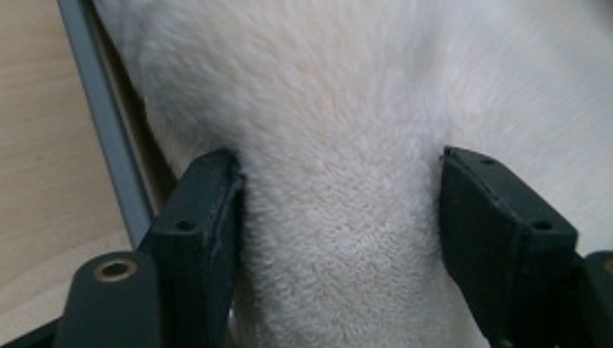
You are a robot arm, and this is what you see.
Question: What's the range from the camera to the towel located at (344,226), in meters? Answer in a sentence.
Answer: The towel located at (344,226) lies at roughly 0.092 meters from the camera.

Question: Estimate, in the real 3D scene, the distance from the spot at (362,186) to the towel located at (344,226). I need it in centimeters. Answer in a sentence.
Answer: The actual distance between the spot at (362,186) and the towel located at (344,226) is close to 0.9 centimeters.

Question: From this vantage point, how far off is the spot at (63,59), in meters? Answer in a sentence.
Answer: The camera sees the spot at (63,59) at a depth of 0.215 meters.

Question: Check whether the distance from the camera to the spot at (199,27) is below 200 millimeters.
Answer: yes

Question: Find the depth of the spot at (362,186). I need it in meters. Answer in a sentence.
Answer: From where the picture was taken, the spot at (362,186) is about 0.094 meters away.

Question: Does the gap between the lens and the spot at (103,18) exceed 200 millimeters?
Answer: no

